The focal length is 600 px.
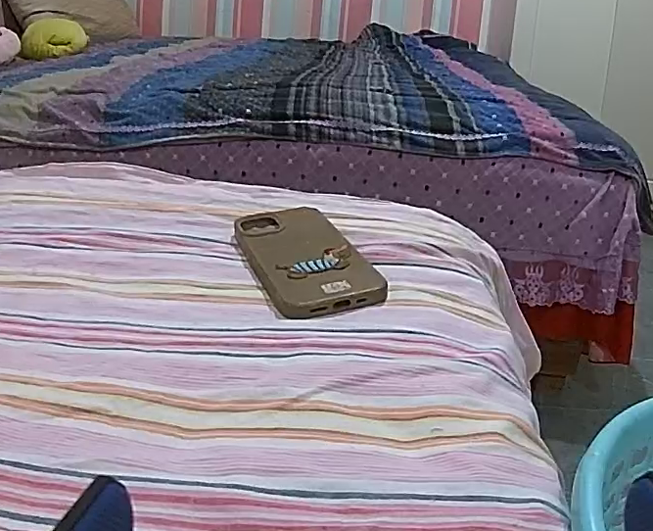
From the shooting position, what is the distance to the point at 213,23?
280.6cm

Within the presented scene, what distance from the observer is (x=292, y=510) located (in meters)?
0.232

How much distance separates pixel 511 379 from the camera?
337 mm

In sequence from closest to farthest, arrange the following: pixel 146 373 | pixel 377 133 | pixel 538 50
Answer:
pixel 146 373 → pixel 377 133 → pixel 538 50

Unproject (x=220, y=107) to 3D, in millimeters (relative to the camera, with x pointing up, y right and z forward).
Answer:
(282, -190, 1042)

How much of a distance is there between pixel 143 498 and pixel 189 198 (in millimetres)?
342

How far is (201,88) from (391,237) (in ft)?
2.467

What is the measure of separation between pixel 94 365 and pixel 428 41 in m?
2.558

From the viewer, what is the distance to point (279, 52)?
1901mm

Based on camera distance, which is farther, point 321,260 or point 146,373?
point 321,260

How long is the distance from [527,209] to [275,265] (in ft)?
2.177

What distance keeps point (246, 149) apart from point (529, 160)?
46.9 centimetres

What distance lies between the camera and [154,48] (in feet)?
6.439

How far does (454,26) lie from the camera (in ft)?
8.848

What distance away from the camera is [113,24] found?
256.2cm

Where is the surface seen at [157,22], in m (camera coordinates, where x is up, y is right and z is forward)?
(1.239, -0.874, 2.821)

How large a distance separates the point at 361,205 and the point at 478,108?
0.614 metres

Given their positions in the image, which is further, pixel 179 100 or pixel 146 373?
pixel 179 100

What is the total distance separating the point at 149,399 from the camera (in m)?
0.297

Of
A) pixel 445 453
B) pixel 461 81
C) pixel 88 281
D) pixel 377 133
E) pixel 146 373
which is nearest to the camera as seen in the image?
pixel 445 453

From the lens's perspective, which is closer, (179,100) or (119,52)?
(179,100)

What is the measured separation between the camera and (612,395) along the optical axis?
1146 mm

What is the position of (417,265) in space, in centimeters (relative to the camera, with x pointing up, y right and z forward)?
(0.1, 6.8, 44.6)
